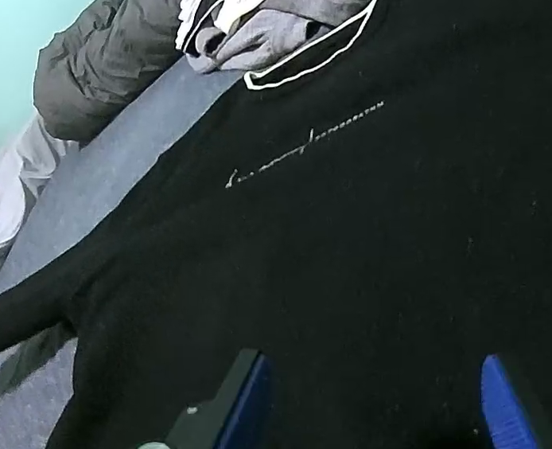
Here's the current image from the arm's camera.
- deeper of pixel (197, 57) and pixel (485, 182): pixel (197, 57)
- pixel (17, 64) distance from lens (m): 1.488
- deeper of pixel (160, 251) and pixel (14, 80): pixel (14, 80)
